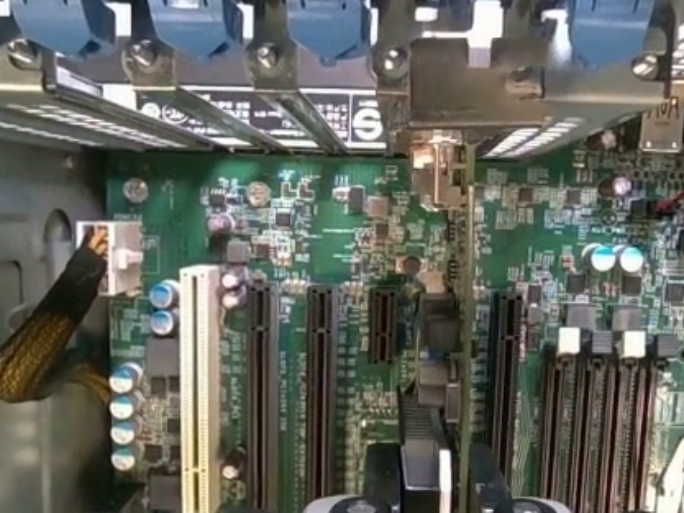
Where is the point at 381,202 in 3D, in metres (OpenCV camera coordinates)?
(0.013, -0.018, 0.217)

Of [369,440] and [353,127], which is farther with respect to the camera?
[369,440]

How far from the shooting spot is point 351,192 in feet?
0.713

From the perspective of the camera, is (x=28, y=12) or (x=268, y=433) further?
(x=268, y=433)

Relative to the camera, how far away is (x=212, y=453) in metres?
0.217

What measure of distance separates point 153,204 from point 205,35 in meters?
0.134

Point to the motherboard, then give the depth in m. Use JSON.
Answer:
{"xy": [314, 220], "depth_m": 0.220}

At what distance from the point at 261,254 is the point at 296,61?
12.0 cm

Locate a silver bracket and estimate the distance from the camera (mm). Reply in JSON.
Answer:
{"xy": [489, 82], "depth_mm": 106}

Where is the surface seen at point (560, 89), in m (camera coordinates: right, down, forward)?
(0.035, -0.027, 0.104)

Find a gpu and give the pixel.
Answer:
(469,304)

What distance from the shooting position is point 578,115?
0.379 feet

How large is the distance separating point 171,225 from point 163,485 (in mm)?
91

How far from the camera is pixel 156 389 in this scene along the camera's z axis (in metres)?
0.226

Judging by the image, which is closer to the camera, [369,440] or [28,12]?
[28,12]

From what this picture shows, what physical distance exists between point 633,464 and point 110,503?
0.581 feet

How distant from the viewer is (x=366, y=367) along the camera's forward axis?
22.1cm

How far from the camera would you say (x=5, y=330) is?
18.5 cm

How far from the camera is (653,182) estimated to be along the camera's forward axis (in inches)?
8.23

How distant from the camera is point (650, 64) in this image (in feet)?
0.334
